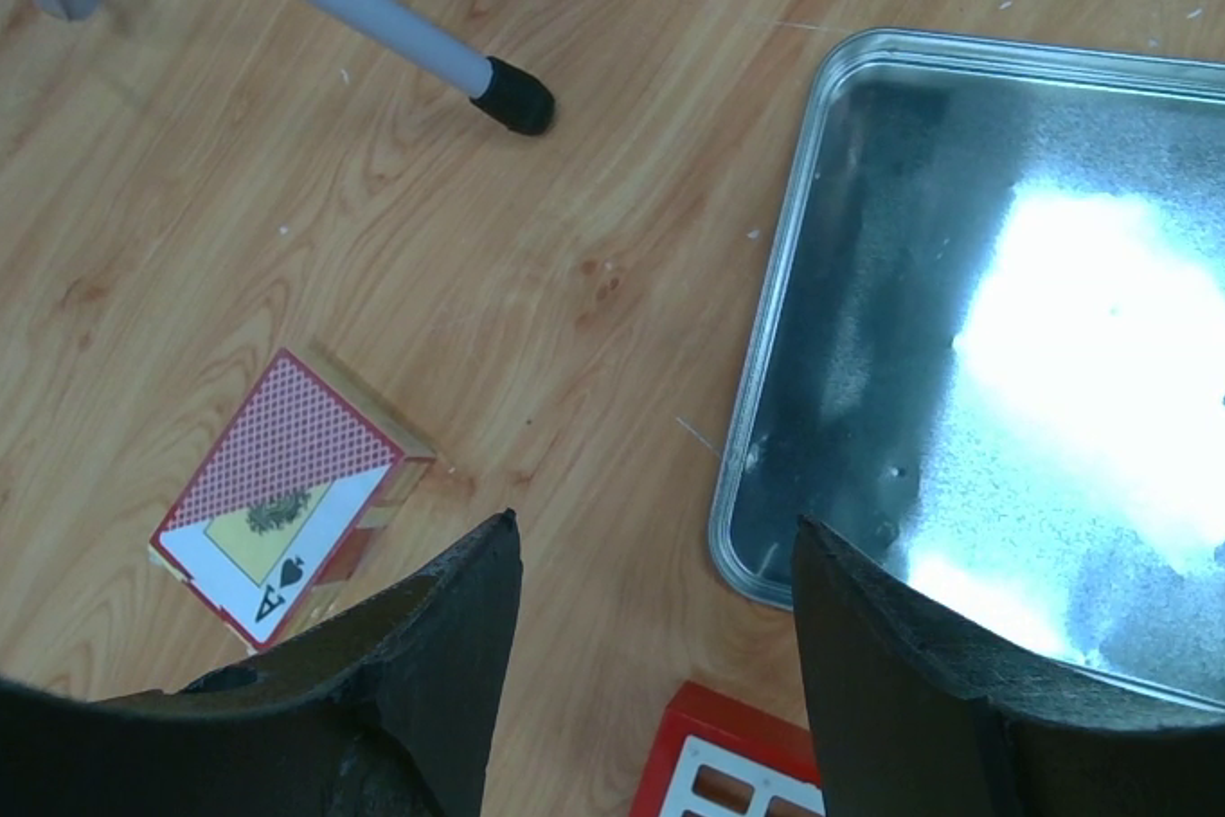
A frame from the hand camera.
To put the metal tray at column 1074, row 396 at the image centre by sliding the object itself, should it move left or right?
Left.
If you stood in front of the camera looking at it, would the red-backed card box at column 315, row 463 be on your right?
Yes.
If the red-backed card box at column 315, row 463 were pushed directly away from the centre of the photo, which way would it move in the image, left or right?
Left.
